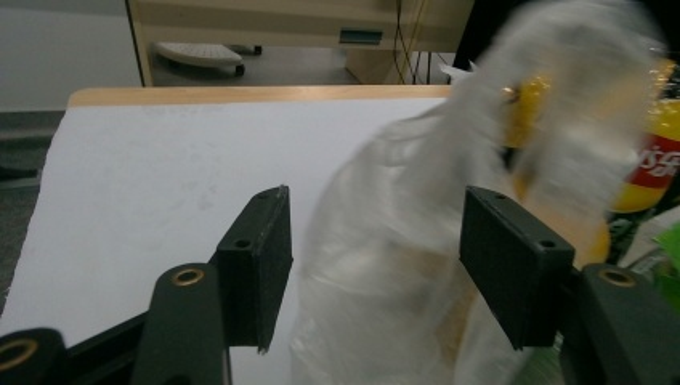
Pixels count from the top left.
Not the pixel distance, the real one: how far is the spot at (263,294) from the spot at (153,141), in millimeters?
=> 332
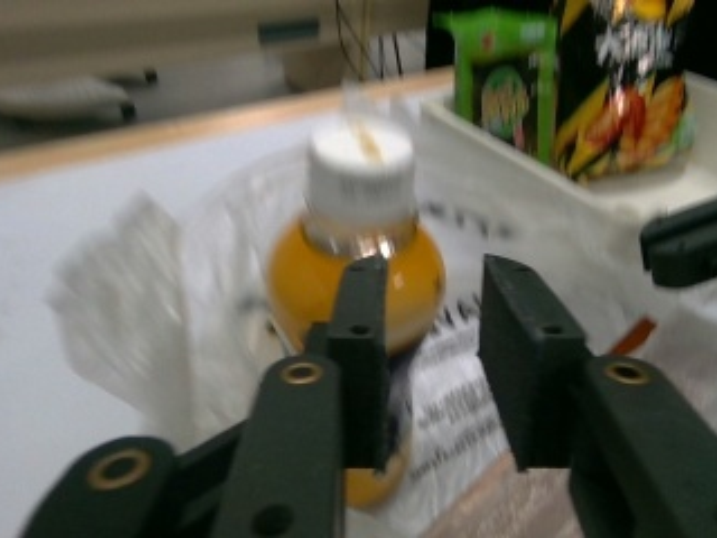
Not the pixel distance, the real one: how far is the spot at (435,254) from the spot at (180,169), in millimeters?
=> 342
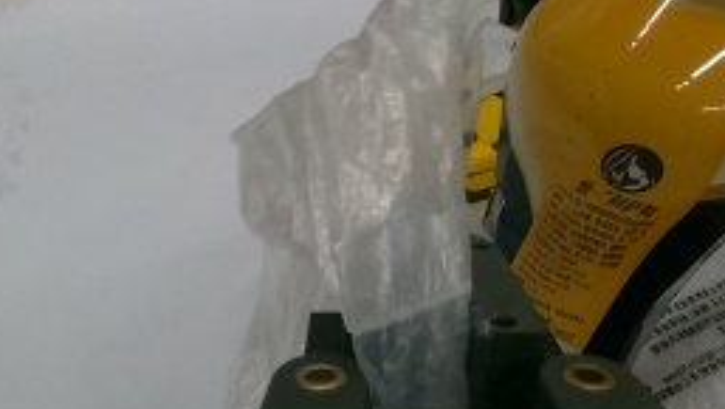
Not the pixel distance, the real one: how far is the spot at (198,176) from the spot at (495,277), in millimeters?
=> 200
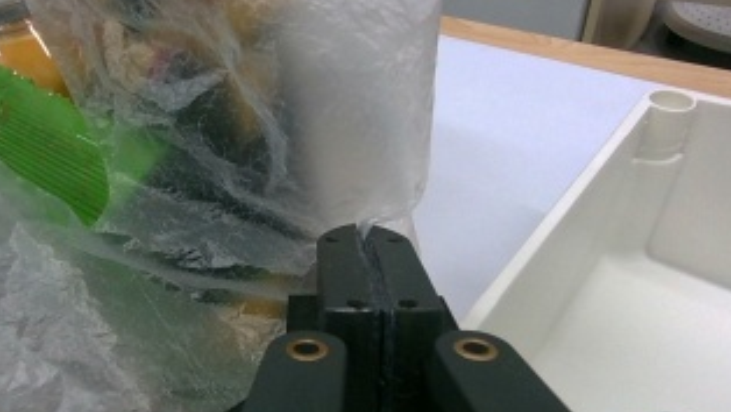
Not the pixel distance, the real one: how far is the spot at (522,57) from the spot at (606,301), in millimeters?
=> 260
